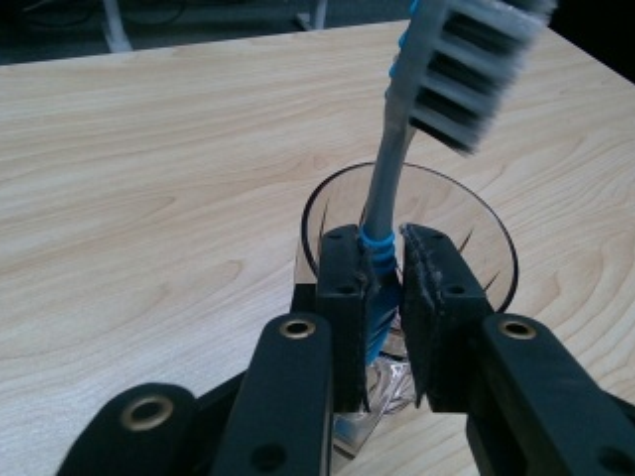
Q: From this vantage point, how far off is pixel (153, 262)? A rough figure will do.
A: 24 cm
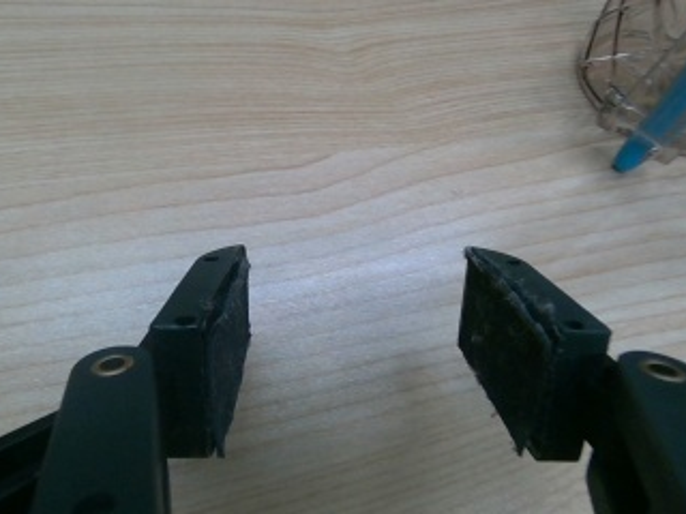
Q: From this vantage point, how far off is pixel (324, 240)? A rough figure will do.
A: 13 cm
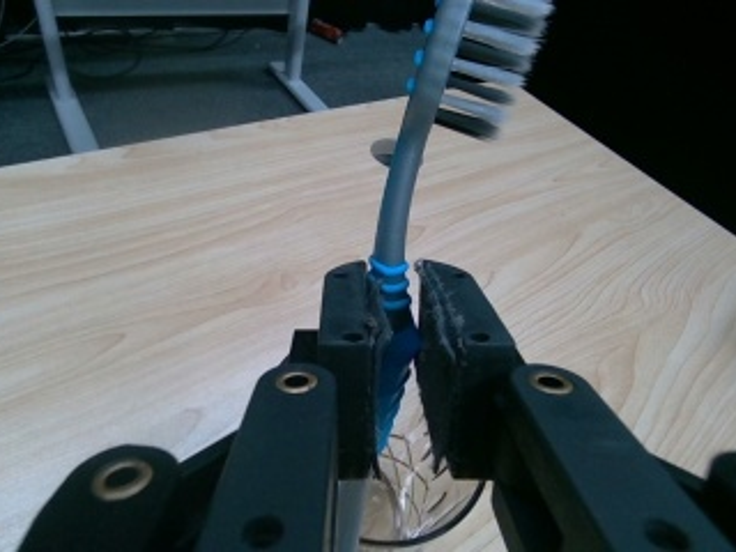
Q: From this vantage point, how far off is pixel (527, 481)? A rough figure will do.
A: 7 cm
